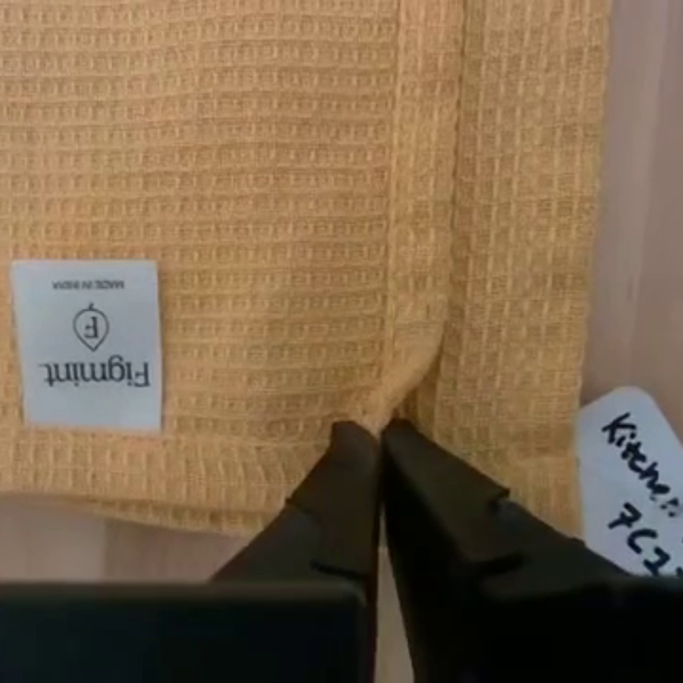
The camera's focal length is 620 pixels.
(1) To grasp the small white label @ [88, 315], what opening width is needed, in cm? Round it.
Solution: 3 centimetres.
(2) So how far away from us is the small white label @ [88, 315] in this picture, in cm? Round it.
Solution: 12 centimetres.
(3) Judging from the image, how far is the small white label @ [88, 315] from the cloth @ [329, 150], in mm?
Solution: 55 millimetres.
